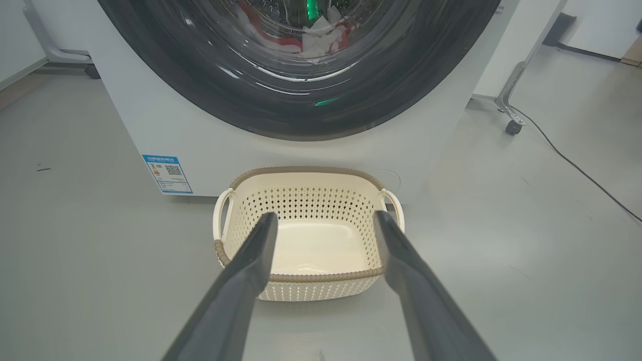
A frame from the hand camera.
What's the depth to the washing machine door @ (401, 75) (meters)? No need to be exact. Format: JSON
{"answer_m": 0.32}
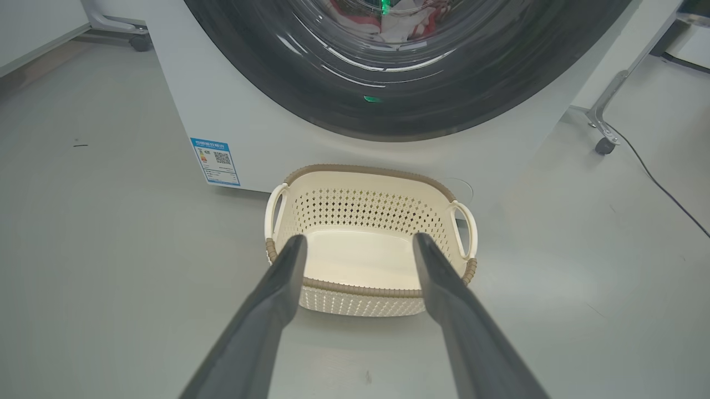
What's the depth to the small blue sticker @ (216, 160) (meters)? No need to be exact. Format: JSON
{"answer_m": 0.45}
